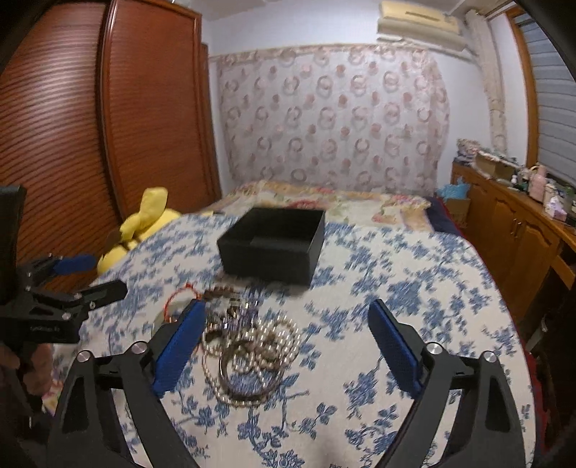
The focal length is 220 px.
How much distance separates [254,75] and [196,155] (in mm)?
1287

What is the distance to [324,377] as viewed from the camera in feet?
0.570

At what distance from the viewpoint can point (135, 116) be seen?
0.728 meters

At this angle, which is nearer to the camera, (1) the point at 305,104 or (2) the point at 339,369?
(2) the point at 339,369

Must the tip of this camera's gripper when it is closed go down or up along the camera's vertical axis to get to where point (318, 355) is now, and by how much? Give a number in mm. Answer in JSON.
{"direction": "down", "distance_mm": 73}

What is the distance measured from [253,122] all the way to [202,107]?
3.152ft

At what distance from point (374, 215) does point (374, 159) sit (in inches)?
42.89

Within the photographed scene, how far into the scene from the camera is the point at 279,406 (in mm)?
152

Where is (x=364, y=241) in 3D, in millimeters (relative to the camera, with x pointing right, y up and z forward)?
(134, 3, 370)

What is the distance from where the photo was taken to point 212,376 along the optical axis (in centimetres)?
17.9

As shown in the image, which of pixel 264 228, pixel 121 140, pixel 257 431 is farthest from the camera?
pixel 121 140

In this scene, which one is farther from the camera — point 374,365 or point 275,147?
point 275,147

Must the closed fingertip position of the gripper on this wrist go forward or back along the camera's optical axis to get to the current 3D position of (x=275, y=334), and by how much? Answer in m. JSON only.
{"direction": "forward", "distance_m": 0.089}

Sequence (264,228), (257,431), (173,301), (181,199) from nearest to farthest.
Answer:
(257,431) → (173,301) → (264,228) → (181,199)

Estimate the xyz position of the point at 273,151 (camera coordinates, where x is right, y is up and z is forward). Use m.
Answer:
(-0.140, 0.943, 2.144)

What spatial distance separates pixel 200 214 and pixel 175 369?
122.3cm

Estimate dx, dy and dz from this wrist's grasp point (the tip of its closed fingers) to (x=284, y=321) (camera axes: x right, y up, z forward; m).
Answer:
(-0.003, -0.051, 0.109)

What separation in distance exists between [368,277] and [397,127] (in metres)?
2.014

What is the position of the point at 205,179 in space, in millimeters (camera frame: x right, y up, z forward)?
(-544, 426, 1382)

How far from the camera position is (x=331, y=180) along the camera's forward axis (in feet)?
7.046

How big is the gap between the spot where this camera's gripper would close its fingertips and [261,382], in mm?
103

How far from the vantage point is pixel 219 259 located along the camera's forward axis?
1.167 feet

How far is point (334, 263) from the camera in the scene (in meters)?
0.322

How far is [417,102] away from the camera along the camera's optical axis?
1.479 m

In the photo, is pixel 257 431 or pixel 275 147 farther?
pixel 275 147

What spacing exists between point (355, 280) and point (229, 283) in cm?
17.3

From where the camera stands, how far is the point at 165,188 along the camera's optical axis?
1041 millimetres
